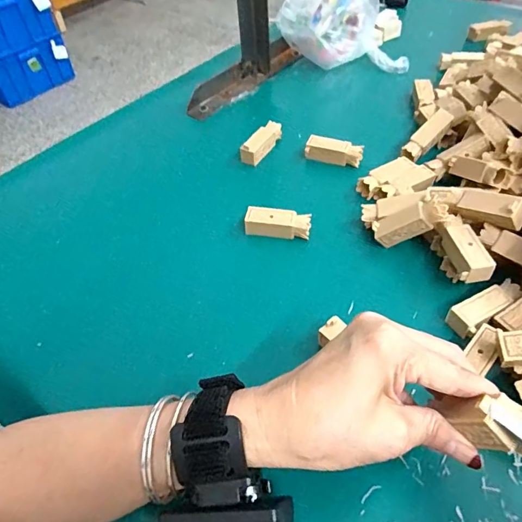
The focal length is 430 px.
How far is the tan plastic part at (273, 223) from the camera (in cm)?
40.9
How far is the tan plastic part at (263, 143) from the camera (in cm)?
49.8
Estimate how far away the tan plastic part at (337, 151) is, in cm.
48.0
